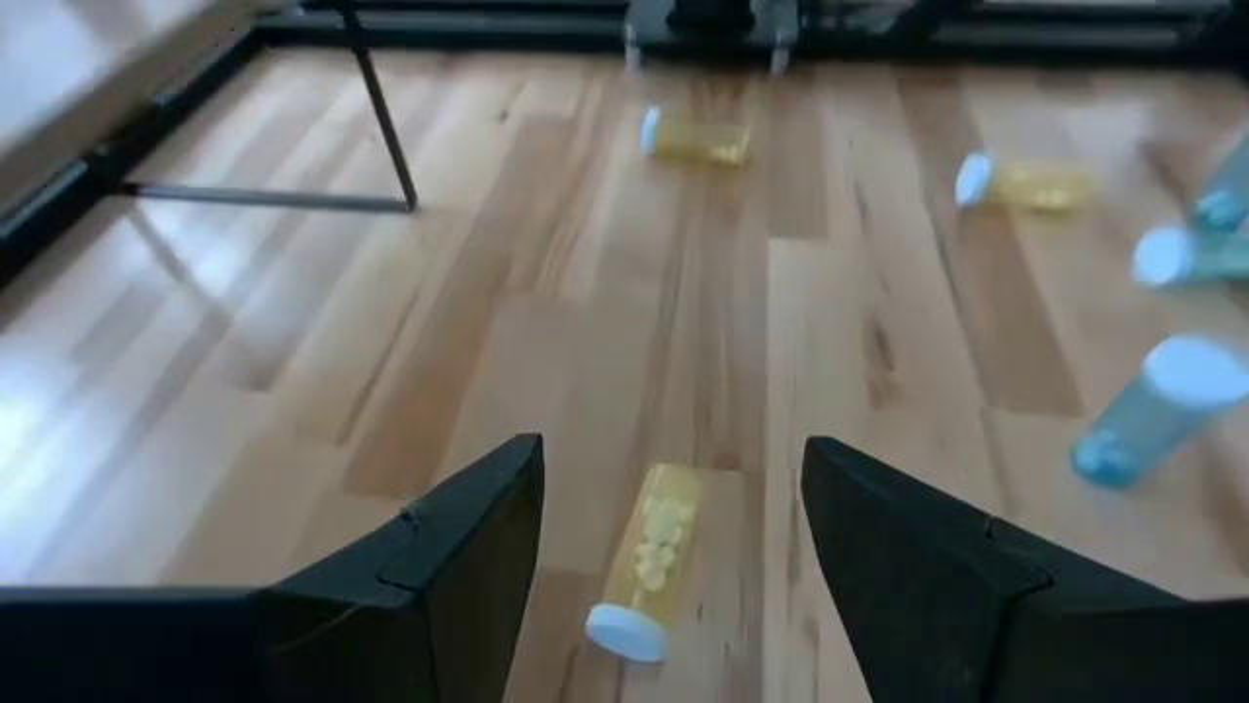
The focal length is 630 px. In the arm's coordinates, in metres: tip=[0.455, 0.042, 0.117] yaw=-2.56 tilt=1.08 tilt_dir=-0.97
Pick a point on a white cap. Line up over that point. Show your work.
White cap: pixel (621, 631)
Where the gripper would land: (682, 676)
Gap right in the image ≈ -0.018 m
Gap up in the image ≈ 0.008 m
Image right, in the arm's axes = (cos(yaw), sin(yaw)) = (cos(-2.56), sin(-2.56)) = (-0.836, -0.549)
Image up, in the arm's axes = (-sin(yaw), cos(yaw)) = (0.549, -0.836)
Move = gap right × image right + gap up × image up = -0.018 × (-0.836, -0.549) + 0.008 × (0.549, -0.836) = (0.019, 0.003) m
Target = tip + move = (0.455, 0.042) + (0.019, 0.003) = (0.474, 0.045) m
Distance to move = √(0.019² + 0.003²) = 0.019 m
Already lined up (within 0.02 m)? 0.019 < 0.02, so yes
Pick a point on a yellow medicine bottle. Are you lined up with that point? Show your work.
Yellow medicine bottle: pixel (674, 137)
Where the gripper would land: (682, 676)
Gap right in the image ≈ 0.012 m
Gap up in the image ≈ 0.302 m
Image right, in the arm's axes = (cos(yaw), sin(yaw)) = (cos(-2.56), sin(-2.56)) = (-0.836, -0.549)
Image up, in the arm's axes = (-sin(yaw), cos(yaw)) = (0.549, -0.836)
Move = gap right × image right + gap up × image up = 0.012 × (-0.836, -0.549) + 0.302 × (0.549, -0.836) = (0.156, -0.259) m
Target = tip + move = (0.455, 0.042) + (0.156, -0.259) = (0.611, -0.217) m
Distance to move = √(0.156² + (-0.259)²) = 0.302 m
Lined up (within 0.02 m)? 0.302 ≥ 0.02, so no
